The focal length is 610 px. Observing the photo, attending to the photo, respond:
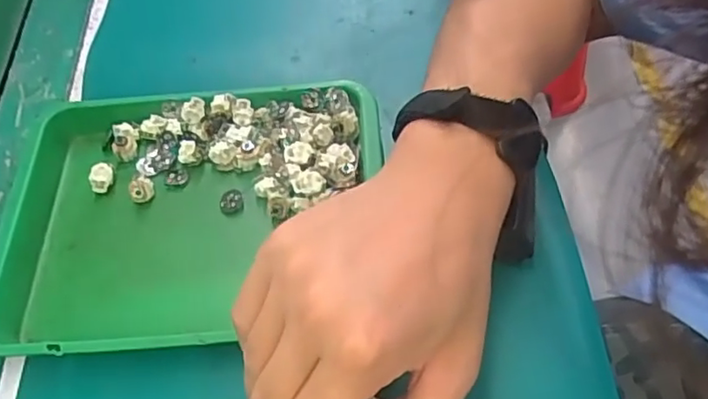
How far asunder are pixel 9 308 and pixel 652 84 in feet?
1.30

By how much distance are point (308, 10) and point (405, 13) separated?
0.07 m

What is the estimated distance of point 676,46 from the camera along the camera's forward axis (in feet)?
1.21

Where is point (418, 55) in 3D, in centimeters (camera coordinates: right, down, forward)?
(4.5, -10.0, 42.9)

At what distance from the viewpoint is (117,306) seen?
34.1cm

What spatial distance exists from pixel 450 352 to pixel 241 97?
0.708ft

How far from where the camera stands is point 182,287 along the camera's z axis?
342 millimetres

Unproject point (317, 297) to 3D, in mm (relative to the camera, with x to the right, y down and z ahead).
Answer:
(-13, 36, 224)

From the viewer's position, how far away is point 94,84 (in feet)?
1.42

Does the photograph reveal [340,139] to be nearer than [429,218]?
No

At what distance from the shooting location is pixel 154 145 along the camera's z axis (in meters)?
0.39

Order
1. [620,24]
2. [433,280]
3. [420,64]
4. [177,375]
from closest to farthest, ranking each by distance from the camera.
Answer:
[433,280] < [177,375] < [620,24] < [420,64]

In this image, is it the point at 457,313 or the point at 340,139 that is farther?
the point at 340,139

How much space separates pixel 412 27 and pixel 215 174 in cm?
17.7

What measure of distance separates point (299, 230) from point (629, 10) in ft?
0.83

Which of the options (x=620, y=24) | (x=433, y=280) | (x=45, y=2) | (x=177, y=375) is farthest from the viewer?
(x=45, y=2)

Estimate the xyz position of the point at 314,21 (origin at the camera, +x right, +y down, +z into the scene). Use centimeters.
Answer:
(-2.8, -12.7, 44.4)

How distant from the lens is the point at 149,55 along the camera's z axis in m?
0.43

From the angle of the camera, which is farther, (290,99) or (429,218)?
(290,99)

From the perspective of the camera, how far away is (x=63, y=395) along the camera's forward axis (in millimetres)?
320

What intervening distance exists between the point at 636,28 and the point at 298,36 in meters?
0.22

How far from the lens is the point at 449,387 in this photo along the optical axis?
241 mm

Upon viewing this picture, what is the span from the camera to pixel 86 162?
0.39 meters
